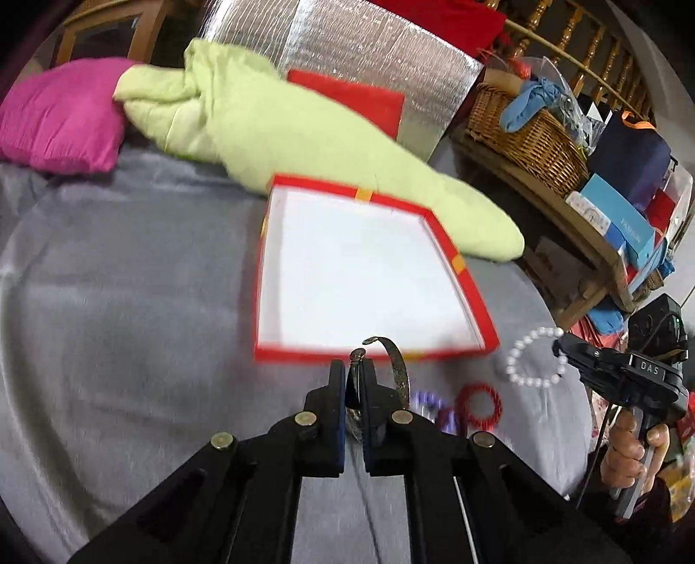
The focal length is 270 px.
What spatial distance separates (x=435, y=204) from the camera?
1.410 feet

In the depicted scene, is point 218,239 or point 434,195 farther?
point 434,195

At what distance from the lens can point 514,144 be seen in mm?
583

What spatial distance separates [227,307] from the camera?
222mm

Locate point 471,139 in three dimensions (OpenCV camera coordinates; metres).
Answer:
(0.458, -0.587, 0.778)

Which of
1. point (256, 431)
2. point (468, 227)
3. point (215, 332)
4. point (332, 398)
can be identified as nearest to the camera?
point (332, 398)

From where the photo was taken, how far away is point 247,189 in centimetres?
35.5

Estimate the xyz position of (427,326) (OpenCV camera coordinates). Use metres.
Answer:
(0.091, 0.033, 0.292)

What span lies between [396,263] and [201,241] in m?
0.247

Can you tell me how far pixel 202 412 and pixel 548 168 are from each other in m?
0.955

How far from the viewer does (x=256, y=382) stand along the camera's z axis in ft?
0.612

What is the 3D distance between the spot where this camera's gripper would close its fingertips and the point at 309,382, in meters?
0.086

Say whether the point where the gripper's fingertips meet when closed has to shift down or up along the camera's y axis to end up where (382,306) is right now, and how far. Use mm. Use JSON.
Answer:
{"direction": "up", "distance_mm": 25}

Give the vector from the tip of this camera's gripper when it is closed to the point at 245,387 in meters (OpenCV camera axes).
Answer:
(-0.075, 0.032, 0.049)

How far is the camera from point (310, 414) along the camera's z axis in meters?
0.081

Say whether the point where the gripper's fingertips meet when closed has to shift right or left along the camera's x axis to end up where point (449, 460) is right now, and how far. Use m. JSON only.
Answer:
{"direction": "right", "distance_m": 0.028}

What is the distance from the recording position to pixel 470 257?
52.3 cm

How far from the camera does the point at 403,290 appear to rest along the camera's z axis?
32.1 centimetres

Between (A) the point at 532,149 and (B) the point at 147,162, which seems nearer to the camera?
(B) the point at 147,162

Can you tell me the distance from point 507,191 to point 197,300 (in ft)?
3.972

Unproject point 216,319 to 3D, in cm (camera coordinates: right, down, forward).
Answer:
(-11.2, 1.8, 20.8)

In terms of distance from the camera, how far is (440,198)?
43.3cm

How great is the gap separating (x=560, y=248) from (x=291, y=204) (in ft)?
3.050

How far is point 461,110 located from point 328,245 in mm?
937

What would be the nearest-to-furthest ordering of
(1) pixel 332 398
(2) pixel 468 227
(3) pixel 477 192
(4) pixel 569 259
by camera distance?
(1) pixel 332 398
(2) pixel 468 227
(3) pixel 477 192
(4) pixel 569 259

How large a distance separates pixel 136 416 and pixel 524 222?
1.215 metres

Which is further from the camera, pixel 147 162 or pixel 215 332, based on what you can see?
pixel 147 162
